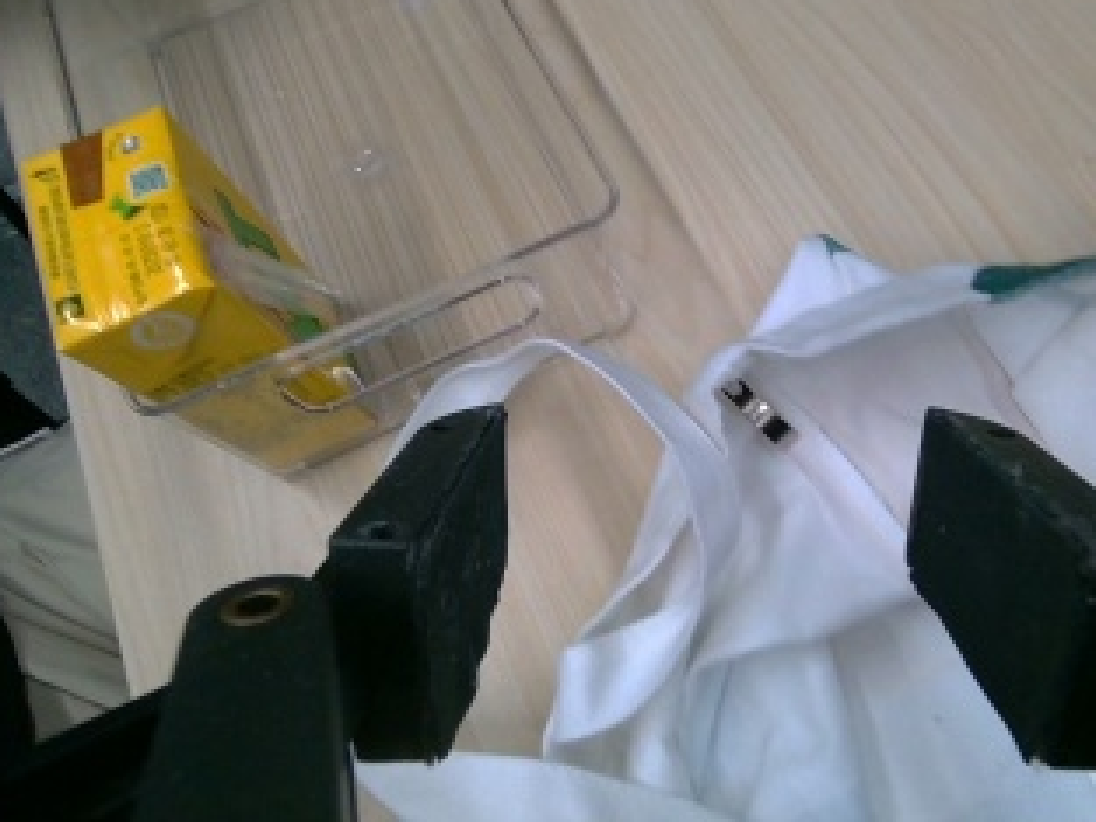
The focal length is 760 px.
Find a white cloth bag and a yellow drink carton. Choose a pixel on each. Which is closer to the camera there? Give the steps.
White cloth bag: at (768, 697), depth ≈ 23.5 cm
Yellow drink carton: at (187, 295), depth ≈ 18.6 cm
Comparison: 18.6 < 23.5
Closer: yellow drink carton
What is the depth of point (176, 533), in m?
0.28
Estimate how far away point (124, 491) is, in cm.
28.9
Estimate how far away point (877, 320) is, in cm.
21.2
